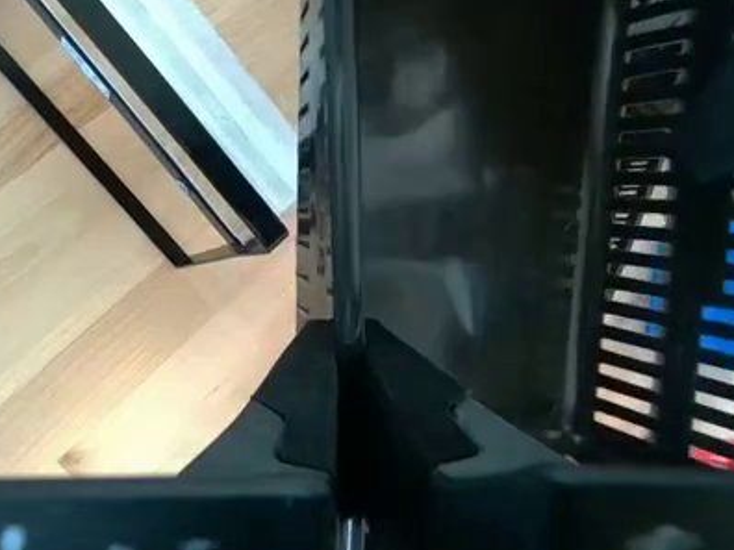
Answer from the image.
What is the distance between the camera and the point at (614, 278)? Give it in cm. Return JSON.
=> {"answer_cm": 21.7}
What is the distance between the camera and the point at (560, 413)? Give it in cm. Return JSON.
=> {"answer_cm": 22.3}
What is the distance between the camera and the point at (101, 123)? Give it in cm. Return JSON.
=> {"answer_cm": 33.8}
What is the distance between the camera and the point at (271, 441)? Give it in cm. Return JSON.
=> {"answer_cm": 6.5}
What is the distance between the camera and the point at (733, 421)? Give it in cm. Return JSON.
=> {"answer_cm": 18.9}
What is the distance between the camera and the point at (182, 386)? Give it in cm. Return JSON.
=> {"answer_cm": 36.0}
